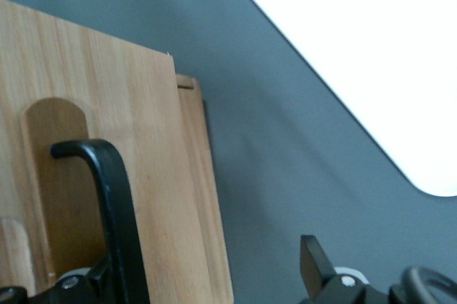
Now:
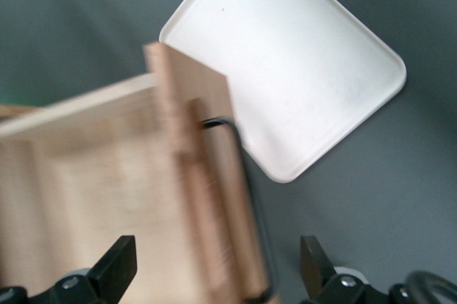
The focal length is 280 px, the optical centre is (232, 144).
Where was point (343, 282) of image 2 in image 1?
on the gripper
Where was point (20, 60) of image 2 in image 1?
out of view
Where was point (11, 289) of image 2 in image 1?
on the gripper
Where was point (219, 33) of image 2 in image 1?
out of view
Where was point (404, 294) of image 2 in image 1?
on the gripper
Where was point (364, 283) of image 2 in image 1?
on the gripper
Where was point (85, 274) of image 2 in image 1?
on the gripper
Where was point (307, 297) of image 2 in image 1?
on the gripper
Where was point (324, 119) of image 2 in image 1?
out of view
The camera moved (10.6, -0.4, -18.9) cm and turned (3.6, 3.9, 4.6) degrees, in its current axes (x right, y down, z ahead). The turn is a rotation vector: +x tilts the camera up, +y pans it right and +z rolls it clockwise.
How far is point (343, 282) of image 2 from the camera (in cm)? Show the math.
Same point in image 1: it moves with the camera, so can't triangulate
Depth ≈ 9.4 cm
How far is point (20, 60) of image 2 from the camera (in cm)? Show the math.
Same point in image 1: out of view, so can't triangulate
Depth ≈ 71.7 cm
